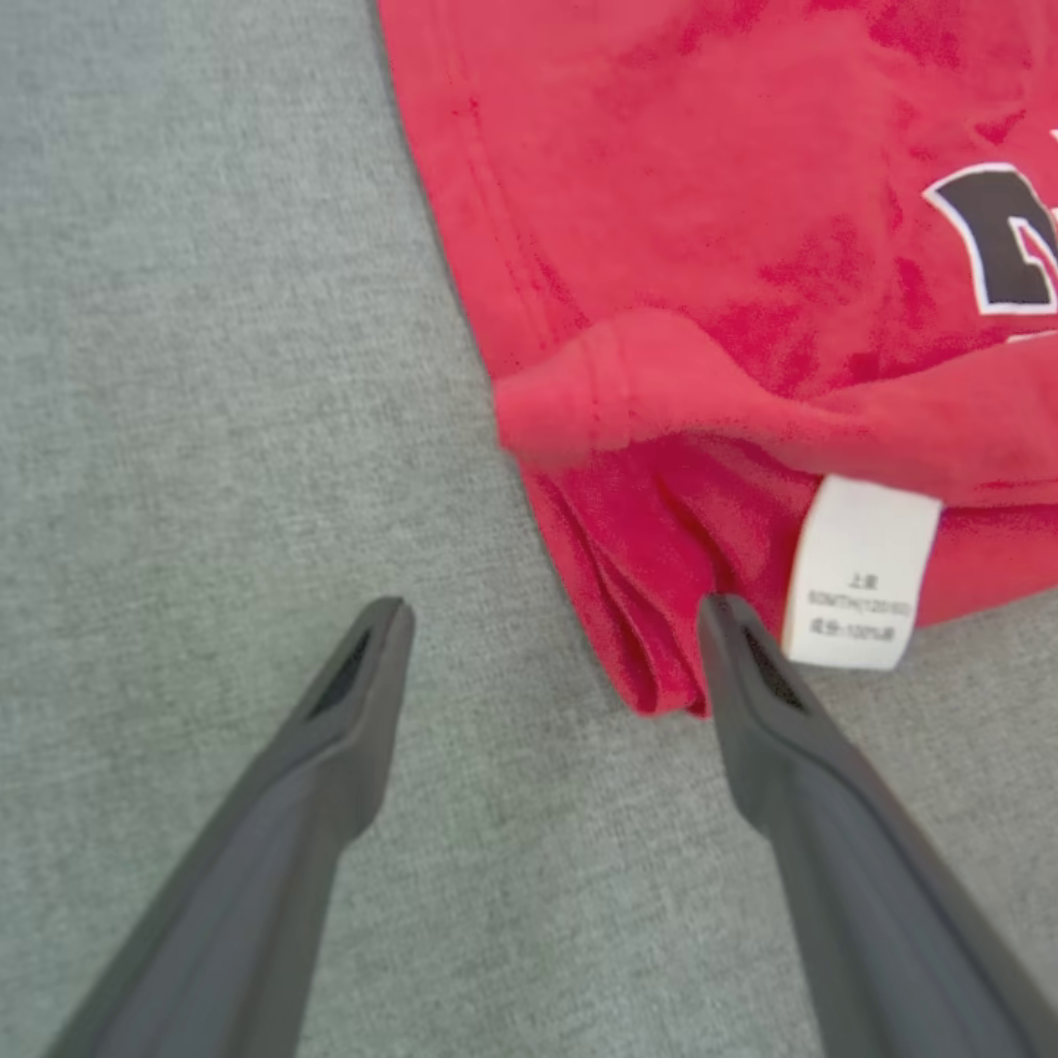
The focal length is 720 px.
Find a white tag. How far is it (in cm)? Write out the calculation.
Location: (867, 531)
Endpoints: (836, 666), (879, 485)
Size in pixels = sqrt((879 - 836)^2 + (666 - 485)^2) = 186 px
True size: about 3.1 cm
Depth = focal length * true size / size in pixels = 720 * 3.1 / 186 = 12.0 cm
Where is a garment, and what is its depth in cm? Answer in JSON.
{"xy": [907, 244], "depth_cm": 17.8}
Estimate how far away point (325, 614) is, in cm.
12.3
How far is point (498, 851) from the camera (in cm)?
11.8
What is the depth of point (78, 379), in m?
0.13
